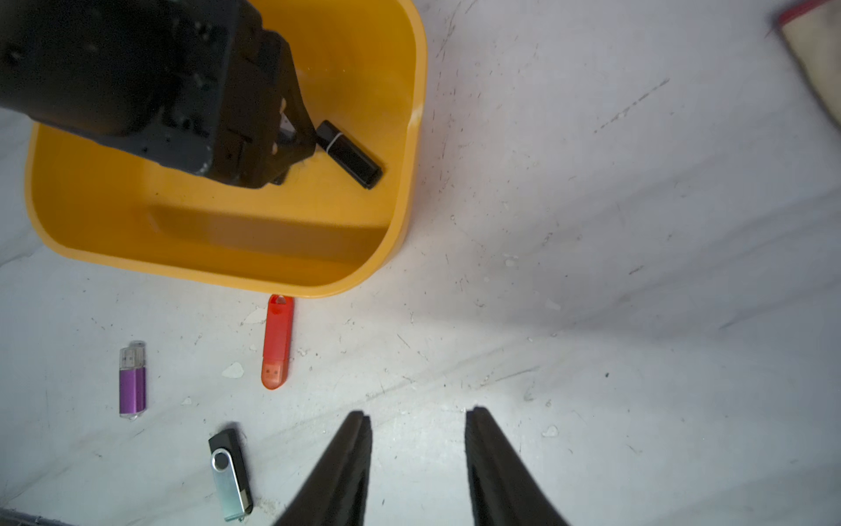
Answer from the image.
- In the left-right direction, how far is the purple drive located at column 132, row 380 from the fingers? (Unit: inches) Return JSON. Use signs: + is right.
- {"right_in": -8.8}
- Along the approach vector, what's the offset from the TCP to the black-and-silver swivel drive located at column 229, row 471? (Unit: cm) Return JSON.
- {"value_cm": 6.0}
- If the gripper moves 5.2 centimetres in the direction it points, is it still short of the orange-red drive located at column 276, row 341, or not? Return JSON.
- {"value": true}
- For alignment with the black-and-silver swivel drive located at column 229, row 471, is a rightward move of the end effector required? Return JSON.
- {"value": false}
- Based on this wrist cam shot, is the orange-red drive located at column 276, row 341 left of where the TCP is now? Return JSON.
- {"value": true}
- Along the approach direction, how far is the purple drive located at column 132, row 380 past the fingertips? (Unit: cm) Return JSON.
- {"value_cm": 10.2}
